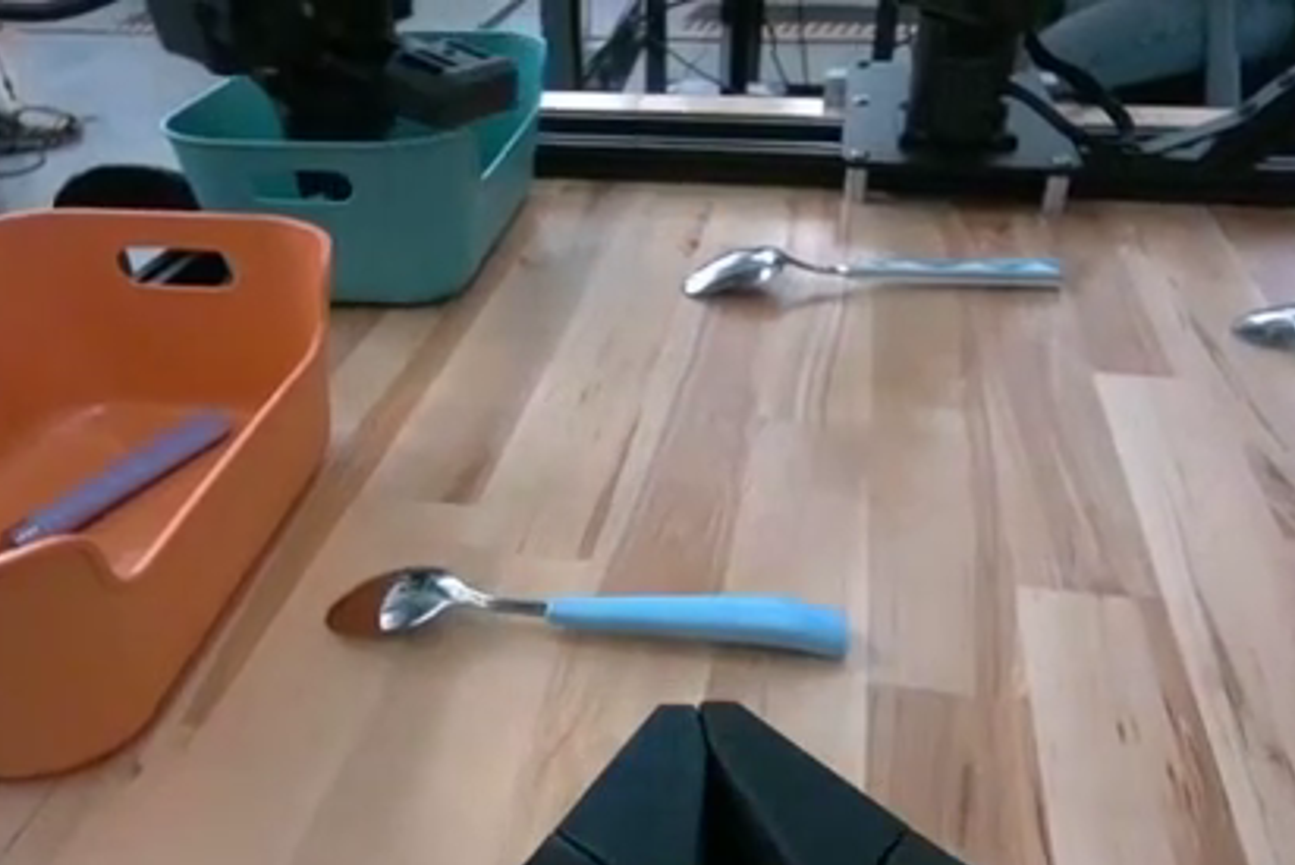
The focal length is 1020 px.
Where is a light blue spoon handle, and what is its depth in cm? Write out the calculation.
Location: (727, 618)
Edge pixels: (556, 599), (846, 631)
Span in pixels = √((846 - 556)² + (631 - 599)²) = 292 px
Physical span ≈ 8.4 cm
Distance = focal length · physical span / span in pixels = 1020 · 8.4 / 292 = 29.3 cm
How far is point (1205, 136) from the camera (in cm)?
54.4
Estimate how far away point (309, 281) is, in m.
0.349
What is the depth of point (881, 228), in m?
0.536
